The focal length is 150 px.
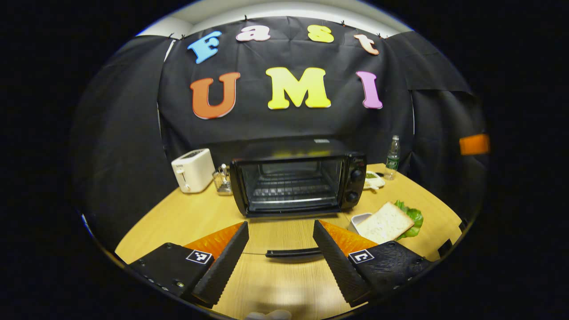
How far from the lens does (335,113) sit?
699mm

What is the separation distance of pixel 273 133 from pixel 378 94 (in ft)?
2.427

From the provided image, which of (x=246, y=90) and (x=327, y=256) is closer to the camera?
(x=327, y=256)

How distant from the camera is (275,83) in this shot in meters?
0.656

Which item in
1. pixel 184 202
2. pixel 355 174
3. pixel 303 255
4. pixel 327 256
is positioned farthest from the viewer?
pixel 184 202

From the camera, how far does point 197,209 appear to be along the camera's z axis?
41.3 cm

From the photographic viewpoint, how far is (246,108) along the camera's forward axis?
678 mm

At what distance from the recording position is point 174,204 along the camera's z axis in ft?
1.395

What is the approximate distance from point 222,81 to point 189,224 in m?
0.805

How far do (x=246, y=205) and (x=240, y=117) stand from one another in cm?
52.6

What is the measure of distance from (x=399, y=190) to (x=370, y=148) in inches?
16.80

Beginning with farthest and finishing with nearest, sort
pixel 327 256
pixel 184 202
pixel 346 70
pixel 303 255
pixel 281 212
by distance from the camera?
pixel 346 70, pixel 184 202, pixel 281 212, pixel 303 255, pixel 327 256

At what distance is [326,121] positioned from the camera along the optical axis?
711 millimetres

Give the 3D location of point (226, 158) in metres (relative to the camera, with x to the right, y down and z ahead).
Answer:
(-0.306, -0.030, 0.738)

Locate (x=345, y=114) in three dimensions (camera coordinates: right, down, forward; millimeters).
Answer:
(354, -316, 695)

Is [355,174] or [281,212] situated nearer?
[355,174]

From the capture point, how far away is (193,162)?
1.565ft

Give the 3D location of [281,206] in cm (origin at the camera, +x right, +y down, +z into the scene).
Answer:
(-0.4, 13.8, 39.0)

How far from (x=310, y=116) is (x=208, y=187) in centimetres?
64.0

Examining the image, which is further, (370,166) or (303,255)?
(370,166)

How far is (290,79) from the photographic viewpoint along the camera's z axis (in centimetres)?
65.4

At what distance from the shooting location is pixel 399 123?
2.341ft

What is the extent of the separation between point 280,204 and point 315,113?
56.5 cm
